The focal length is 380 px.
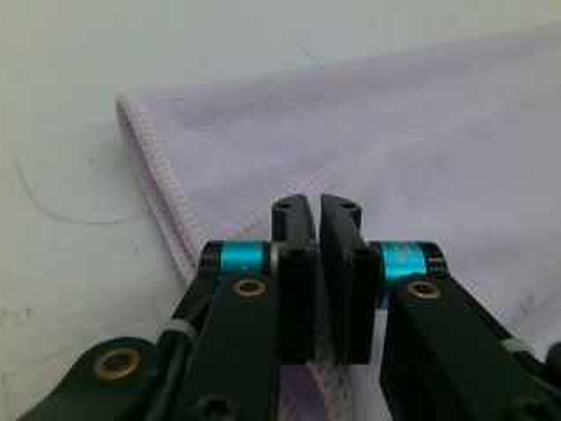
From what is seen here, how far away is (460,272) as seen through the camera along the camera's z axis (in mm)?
141

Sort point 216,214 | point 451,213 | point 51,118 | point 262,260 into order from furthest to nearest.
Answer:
point 451,213
point 51,118
point 216,214
point 262,260

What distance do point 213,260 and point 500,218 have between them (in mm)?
143

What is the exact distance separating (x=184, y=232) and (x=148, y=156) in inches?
1.26

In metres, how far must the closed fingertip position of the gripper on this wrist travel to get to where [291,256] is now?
0.036

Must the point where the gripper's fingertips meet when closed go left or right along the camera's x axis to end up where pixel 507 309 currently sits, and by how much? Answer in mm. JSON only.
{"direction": "right", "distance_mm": 74}

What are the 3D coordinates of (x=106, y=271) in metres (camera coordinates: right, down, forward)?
(-0.054, 0.019, 0.117)

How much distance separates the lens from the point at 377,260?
0.077 m

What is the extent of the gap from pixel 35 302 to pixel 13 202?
0.121ft

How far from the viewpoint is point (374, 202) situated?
0.509 ft

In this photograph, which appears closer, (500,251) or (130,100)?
(130,100)

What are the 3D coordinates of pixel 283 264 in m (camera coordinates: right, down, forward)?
(0.001, 0.011, 0.079)

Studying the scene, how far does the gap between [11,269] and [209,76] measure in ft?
0.379

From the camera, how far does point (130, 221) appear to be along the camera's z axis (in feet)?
0.420

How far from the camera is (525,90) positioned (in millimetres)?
237

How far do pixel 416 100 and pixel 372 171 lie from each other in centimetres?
6.6

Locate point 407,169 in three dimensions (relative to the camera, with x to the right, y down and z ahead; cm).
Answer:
(5.7, -1.9, 17.2)

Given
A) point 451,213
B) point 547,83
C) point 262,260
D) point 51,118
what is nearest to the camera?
point 262,260

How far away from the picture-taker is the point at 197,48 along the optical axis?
0.623 feet

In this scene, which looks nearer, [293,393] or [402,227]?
[293,393]

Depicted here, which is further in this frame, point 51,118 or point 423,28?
point 423,28

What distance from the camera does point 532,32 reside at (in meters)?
0.267

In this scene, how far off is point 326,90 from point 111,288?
13.0 cm

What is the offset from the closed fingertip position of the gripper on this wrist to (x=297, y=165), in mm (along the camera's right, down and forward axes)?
(-1, -26, 45)

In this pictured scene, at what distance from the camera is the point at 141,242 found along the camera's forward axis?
0.124 m

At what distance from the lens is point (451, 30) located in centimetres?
26.3

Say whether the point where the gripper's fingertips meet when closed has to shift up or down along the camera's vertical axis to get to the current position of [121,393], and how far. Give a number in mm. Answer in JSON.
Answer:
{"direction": "down", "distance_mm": 17}
